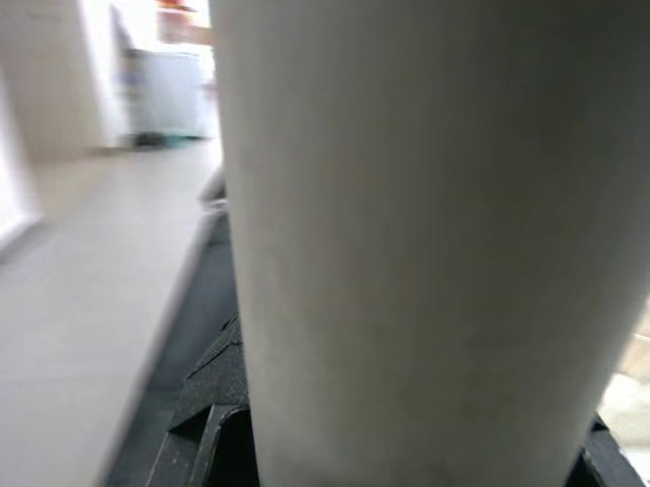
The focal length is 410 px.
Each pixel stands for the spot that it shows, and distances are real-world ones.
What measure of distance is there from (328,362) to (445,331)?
0.015m

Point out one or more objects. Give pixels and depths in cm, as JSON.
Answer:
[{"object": "leg", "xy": [427, 244], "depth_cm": 4.5}]

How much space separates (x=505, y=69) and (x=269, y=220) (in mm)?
30

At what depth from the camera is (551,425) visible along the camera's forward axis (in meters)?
0.055

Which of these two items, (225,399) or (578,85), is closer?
(578,85)

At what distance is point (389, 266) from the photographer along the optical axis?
0.046 meters

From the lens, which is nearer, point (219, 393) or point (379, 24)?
point (379, 24)

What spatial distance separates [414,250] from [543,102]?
1.9 centimetres

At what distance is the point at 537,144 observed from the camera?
4.1cm

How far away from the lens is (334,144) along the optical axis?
4.3cm

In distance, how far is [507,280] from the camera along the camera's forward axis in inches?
1.79

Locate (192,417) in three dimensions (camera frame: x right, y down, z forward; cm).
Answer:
(-2.0, 2.7, 6.2)

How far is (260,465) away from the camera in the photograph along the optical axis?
62 millimetres

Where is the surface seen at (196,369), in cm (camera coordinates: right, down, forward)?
(-2.3, 2.3, 7.2)

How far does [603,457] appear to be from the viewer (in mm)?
62

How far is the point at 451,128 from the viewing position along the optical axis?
0.041 m

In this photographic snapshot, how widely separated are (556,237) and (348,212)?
2.2 cm
